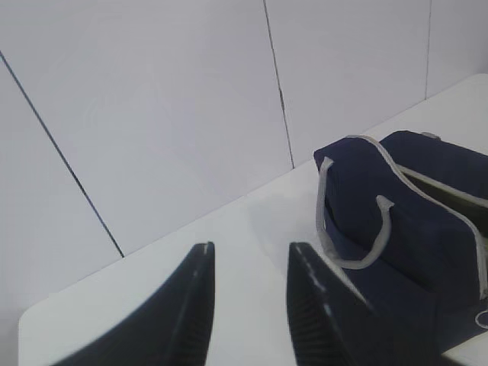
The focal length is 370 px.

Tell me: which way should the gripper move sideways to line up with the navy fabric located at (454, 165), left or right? right
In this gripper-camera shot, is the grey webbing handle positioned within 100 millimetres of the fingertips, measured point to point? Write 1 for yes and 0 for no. 0
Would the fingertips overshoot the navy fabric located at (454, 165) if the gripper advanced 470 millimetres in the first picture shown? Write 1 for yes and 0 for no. 1
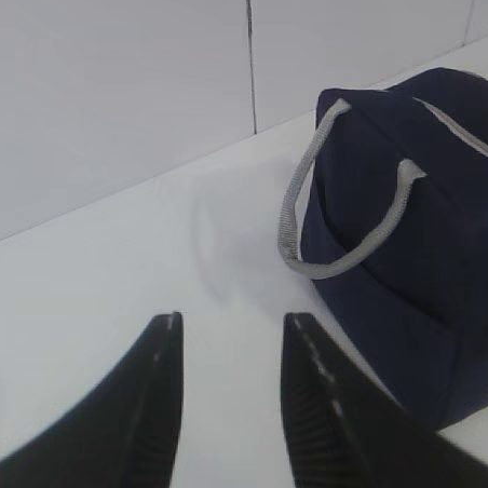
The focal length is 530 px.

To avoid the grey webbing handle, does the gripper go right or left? left
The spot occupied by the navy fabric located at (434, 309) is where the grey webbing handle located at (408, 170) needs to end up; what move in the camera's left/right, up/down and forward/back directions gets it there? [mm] right 19, down 90 and forward 6
